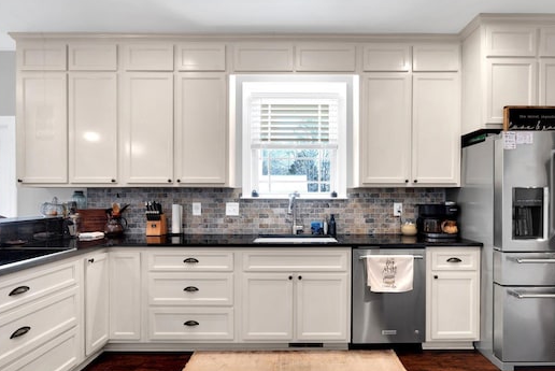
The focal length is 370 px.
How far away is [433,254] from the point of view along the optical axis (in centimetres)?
290

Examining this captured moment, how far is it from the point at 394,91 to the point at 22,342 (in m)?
3.18

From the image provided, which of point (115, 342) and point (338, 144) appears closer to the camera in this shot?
point (115, 342)

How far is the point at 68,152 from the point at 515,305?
3842 mm

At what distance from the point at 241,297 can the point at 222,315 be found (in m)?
0.21

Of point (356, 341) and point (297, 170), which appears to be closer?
point (356, 341)

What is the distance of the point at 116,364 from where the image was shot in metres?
2.82

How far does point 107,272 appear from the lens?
2947mm

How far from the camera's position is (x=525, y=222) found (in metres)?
2.62

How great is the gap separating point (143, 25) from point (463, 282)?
340 centimetres

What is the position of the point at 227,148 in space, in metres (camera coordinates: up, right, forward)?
(0.32, -0.44, 3.27)

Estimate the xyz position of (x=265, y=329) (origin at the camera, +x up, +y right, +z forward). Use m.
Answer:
(-1.15, -0.10, 2.90)

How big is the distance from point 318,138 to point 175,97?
1393 millimetres

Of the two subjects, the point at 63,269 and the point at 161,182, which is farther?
the point at 161,182

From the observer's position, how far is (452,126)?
3194 mm

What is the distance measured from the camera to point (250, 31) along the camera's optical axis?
10.7 feet

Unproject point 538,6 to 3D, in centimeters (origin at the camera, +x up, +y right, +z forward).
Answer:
(138, 202, 280)

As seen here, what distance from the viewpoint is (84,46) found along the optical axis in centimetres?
335

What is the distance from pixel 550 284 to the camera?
8.43 feet

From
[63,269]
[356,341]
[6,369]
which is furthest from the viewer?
[356,341]

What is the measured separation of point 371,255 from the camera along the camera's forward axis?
2.86 meters

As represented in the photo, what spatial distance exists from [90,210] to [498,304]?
139 inches

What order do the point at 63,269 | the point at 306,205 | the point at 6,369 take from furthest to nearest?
the point at 306,205, the point at 63,269, the point at 6,369
